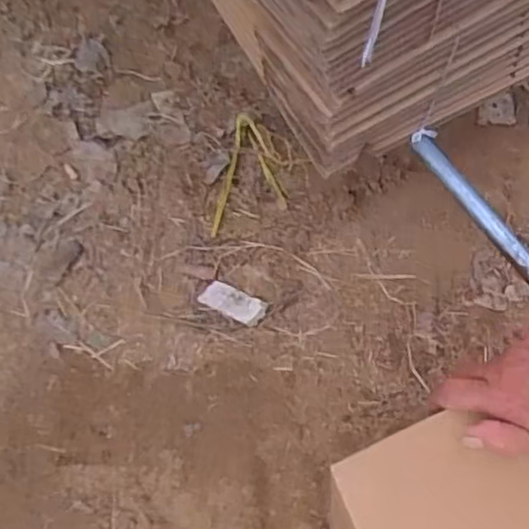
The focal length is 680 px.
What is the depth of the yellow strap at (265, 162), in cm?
104.6
